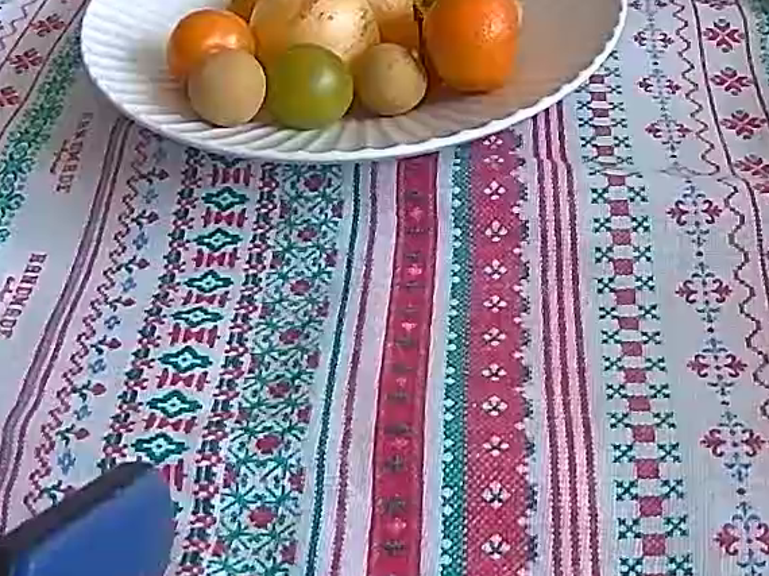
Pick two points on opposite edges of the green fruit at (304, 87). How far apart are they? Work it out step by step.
Actual size ~ 3.0 cm
Opposite edges: (266, 87), (352, 87)
Size in the image = 352 - 266 = 86 px
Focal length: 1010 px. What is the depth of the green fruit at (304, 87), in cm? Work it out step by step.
Distance = focal length * actual size / size in the image = 1010 * 3.0 / 86 = 35.2 cm
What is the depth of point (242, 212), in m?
0.345
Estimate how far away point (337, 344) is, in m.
0.304
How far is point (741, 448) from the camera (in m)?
0.273
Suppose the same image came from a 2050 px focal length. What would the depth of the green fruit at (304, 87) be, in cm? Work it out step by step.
Distance = focal length * actual size / size in the image = 2050 * 3.0 / 86 = 71.5 cm
